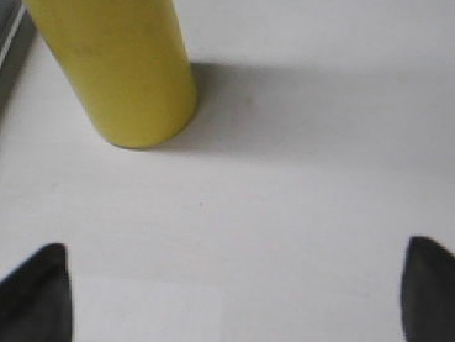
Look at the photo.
Query: Is the bottle at <90, 0> beyond where the jaws end up after a 30 cm advance along their pointing direction? (Y/N)
Result: N
Query: Would a move to the left bring the gripper in line with the bottle at <90, 0>? (Y/N)
Result: Y
Query: From the gripper's perspective, how far above or below its aim is the bottle at <90, 0> in cm?
Result: 3.1 cm up
